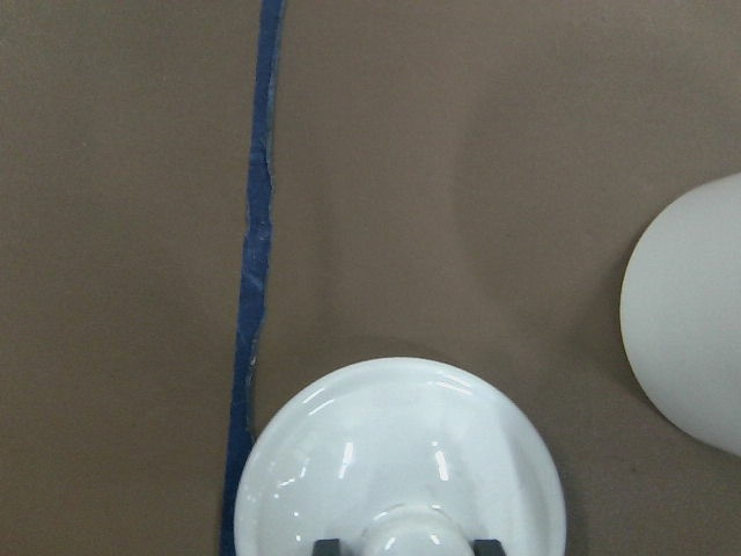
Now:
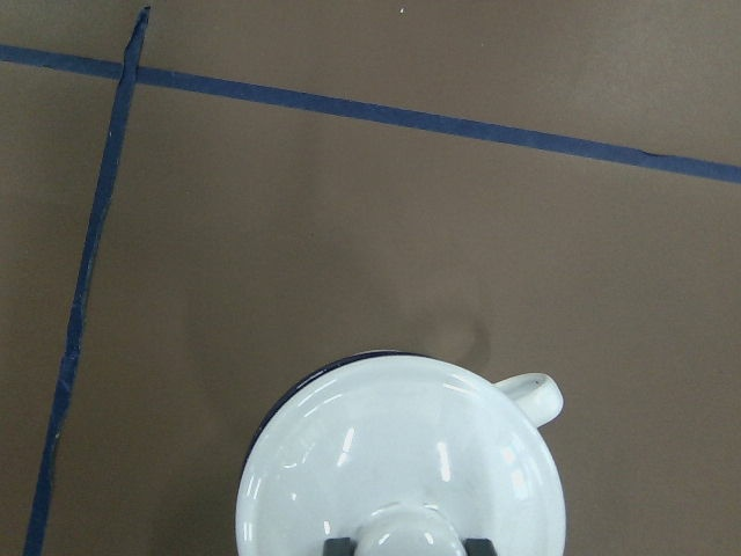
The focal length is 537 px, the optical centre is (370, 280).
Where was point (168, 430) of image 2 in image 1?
[425, 333]
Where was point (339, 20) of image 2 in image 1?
out of view
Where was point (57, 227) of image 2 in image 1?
[210, 35]
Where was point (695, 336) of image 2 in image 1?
out of view
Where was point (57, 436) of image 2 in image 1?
[251, 362]
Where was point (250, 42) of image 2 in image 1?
out of view
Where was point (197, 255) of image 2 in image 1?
[436, 61]
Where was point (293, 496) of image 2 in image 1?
moved
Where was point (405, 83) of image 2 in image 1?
out of view
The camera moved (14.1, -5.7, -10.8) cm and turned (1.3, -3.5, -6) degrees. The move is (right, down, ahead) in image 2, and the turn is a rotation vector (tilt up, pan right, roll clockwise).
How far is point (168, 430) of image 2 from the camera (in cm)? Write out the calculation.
In image 1: (425, 333)
Lens distortion: small
With the camera's turn undone = (425, 333) rotated by (-1.3, 3.5, 6) degrees = (452, 353)
Parallax in x = 452 - 168 = 284 px
Pixels from centre = 452 - 370 = 82 px
Depth = (focal length × move right - pixels from centre × move ahead) / parallax = (537 × 14.1 - 82 × (-10.8)) / 284 = (7571.7 - (-885.6)) / 284 = 8457.3 / 284 = 29.8 cm
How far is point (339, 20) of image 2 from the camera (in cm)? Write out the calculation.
In image 1: out of view, so can't triangulate
Estimated depth ≈ 30.7 cm
